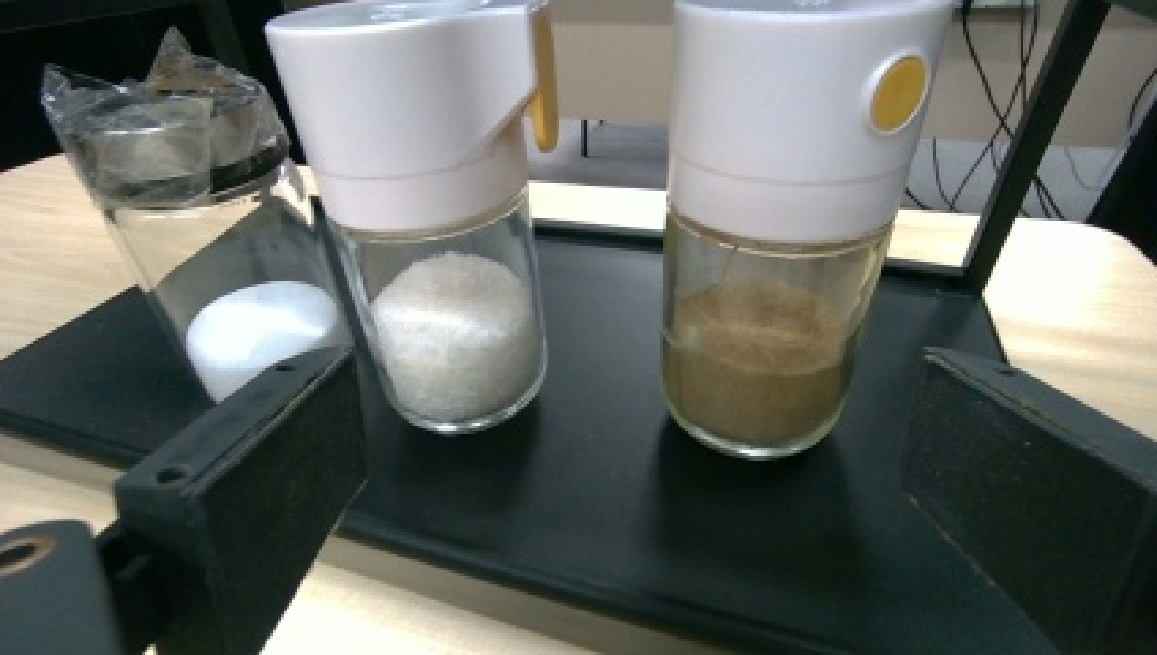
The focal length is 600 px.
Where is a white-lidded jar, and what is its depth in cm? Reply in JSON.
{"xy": [800, 72], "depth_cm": 11.8}
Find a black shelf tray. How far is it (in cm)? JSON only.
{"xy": [781, 555], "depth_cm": 16.6}
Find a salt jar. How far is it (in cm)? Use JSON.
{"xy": [416, 77], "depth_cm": 13.4}
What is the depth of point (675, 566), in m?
0.164
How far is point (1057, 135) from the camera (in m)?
1.296
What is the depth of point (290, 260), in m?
0.197
